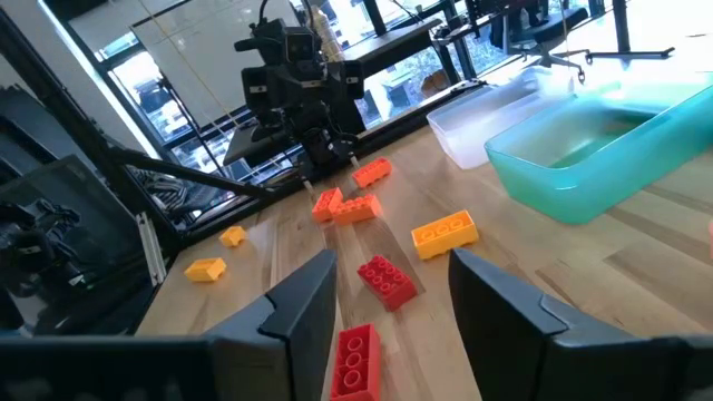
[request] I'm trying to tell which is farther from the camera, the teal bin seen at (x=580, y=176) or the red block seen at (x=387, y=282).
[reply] The red block sits farther back.
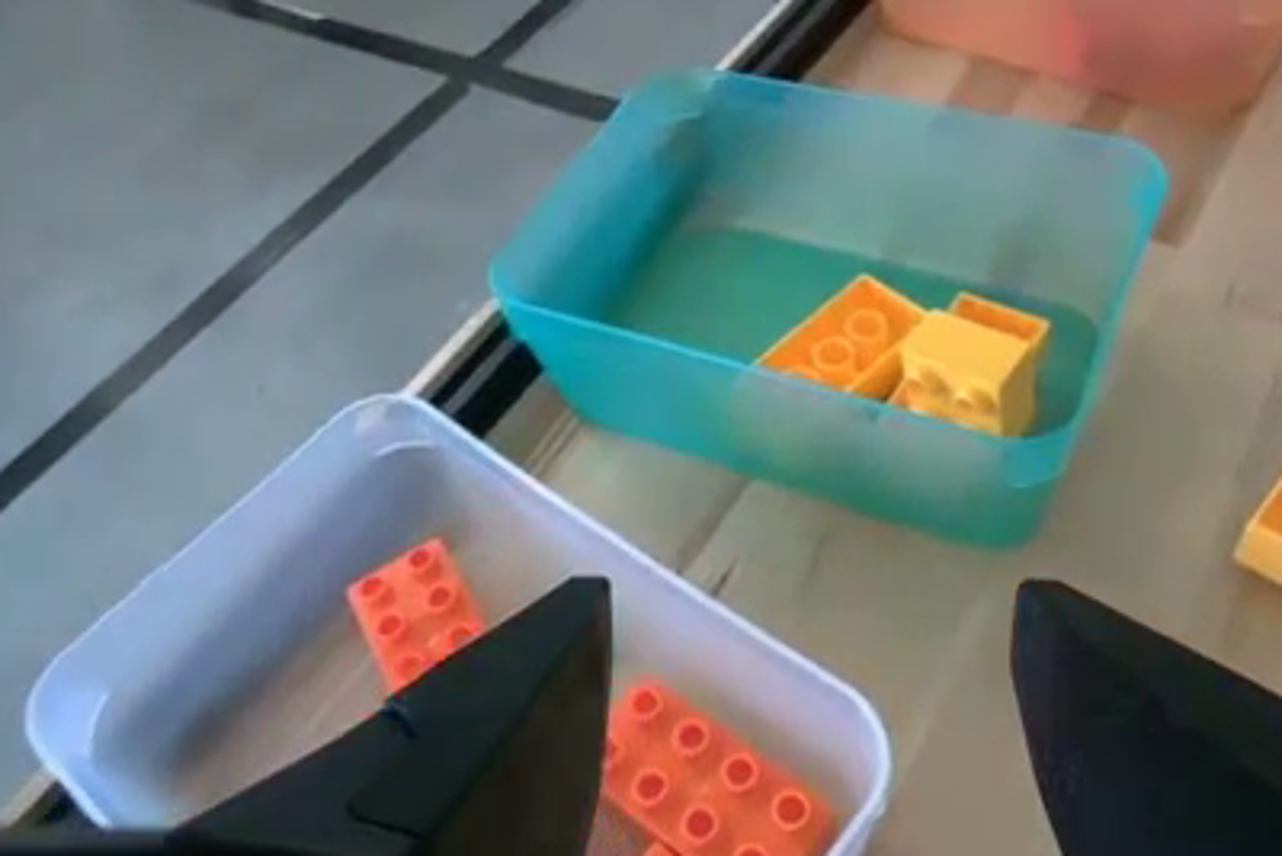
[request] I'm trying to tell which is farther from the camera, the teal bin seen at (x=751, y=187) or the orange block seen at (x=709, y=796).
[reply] The teal bin sits farther back.
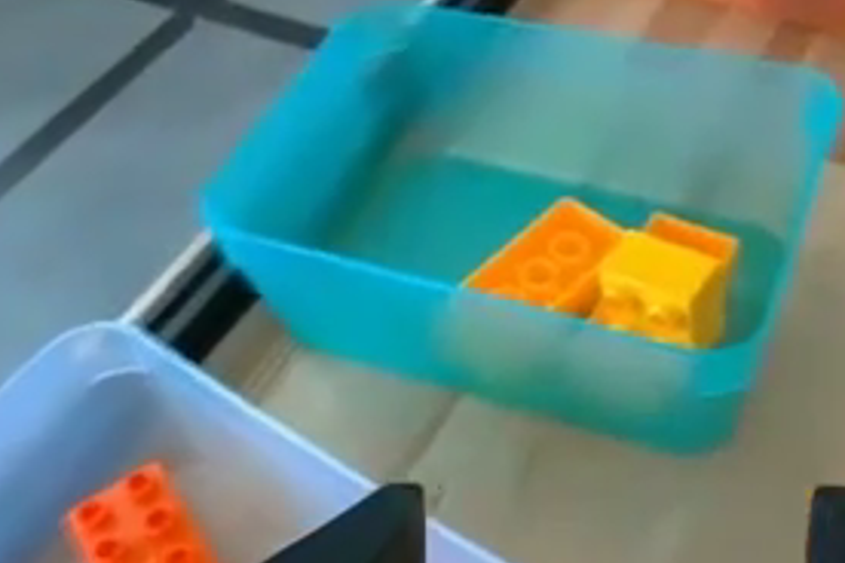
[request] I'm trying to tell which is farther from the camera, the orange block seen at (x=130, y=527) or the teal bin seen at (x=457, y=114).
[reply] The teal bin sits farther back.
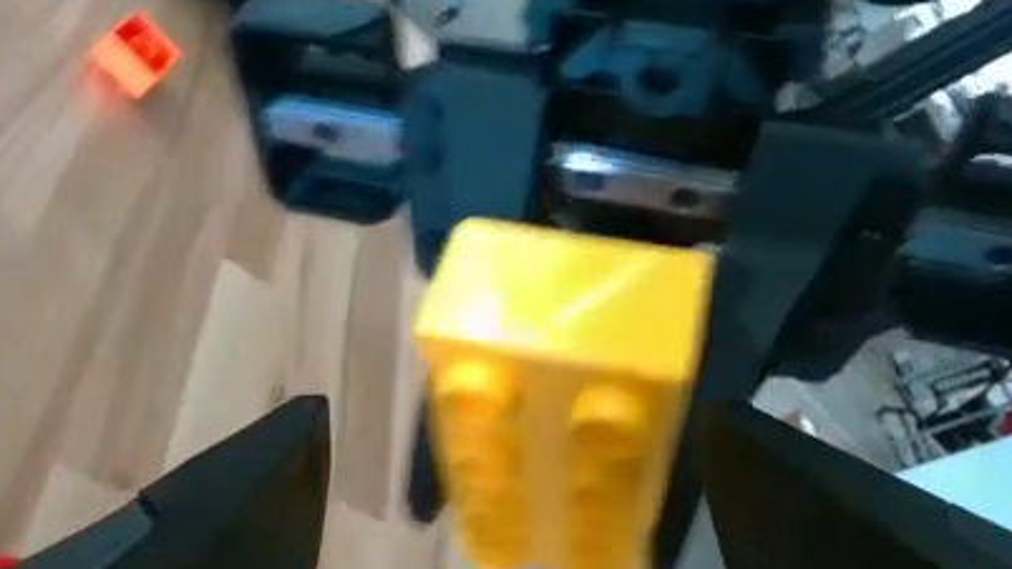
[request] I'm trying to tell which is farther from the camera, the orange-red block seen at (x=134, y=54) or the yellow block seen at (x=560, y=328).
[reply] The orange-red block sits farther back.
